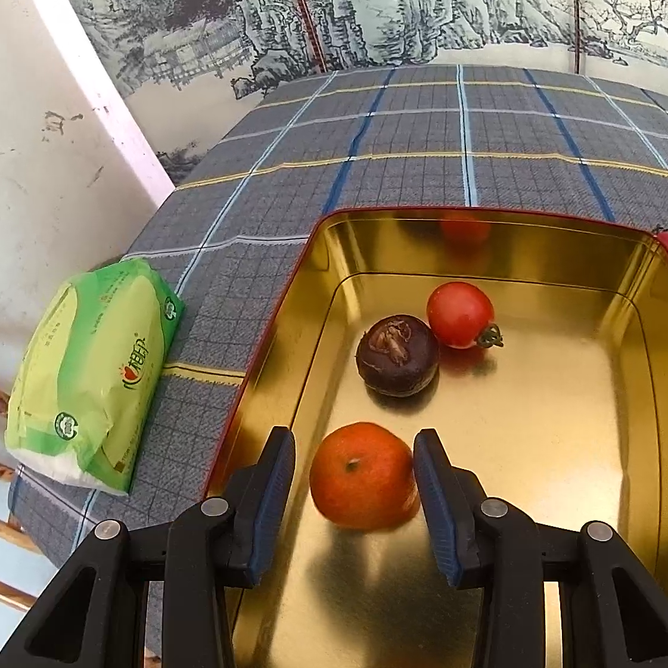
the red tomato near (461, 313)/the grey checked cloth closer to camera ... the red tomato
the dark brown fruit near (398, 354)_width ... 3.6 cm
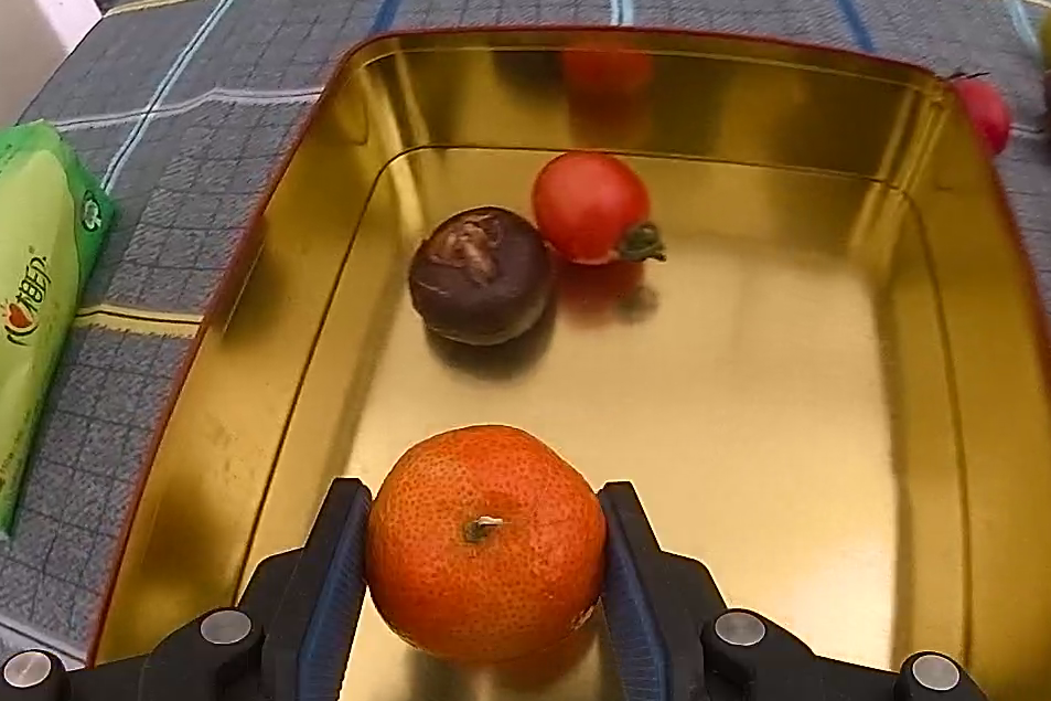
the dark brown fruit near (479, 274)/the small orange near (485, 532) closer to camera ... the small orange
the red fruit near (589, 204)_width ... 3.0 cm
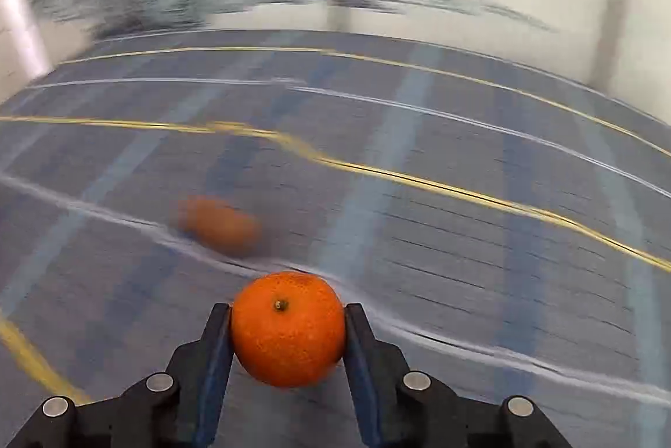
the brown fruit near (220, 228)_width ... 2.6 cm
